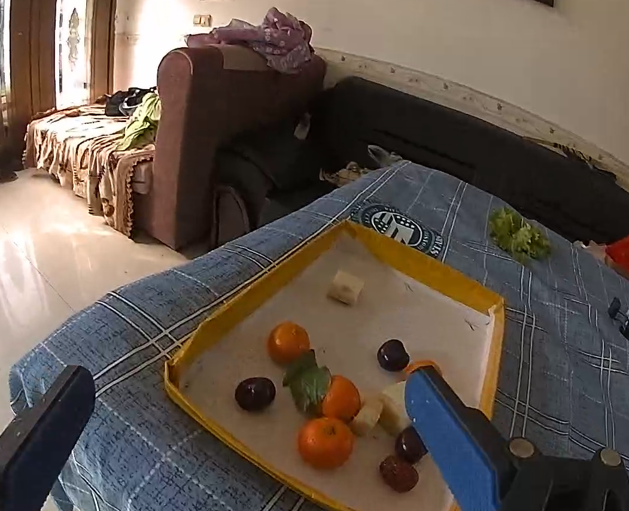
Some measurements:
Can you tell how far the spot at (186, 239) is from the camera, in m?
It's about 1.602 m away.
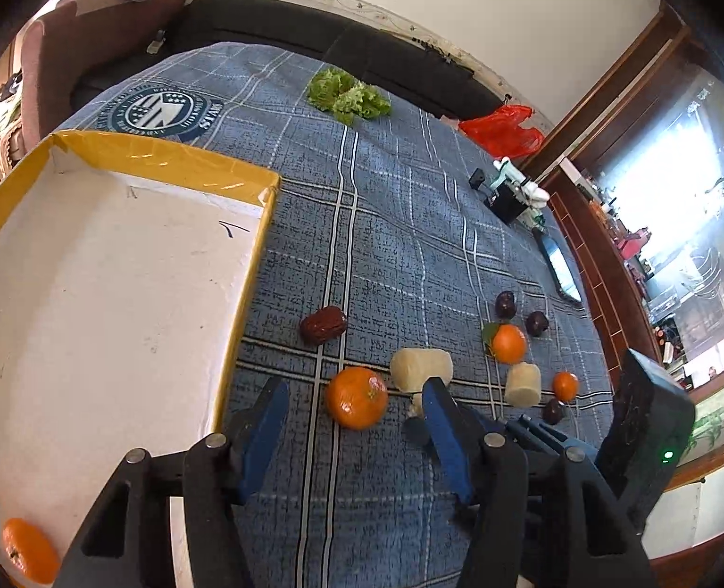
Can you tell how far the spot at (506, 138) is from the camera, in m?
It's about 0.963 m away.
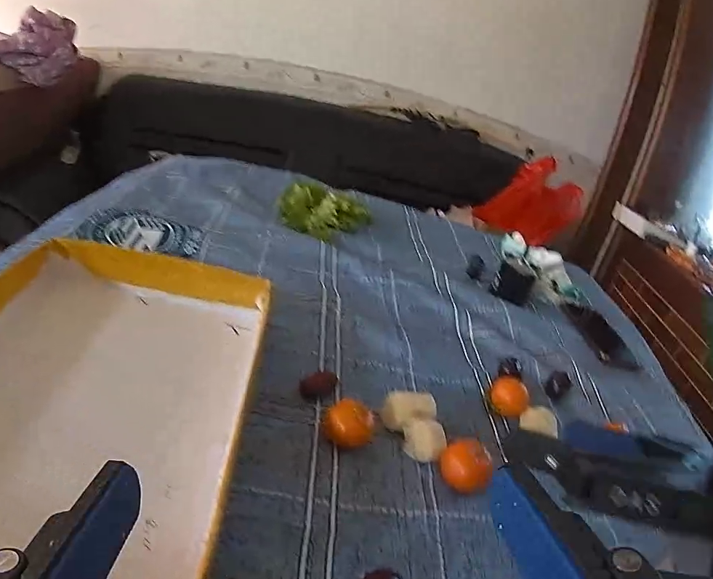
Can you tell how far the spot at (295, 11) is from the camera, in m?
It's about 1.561 m away.
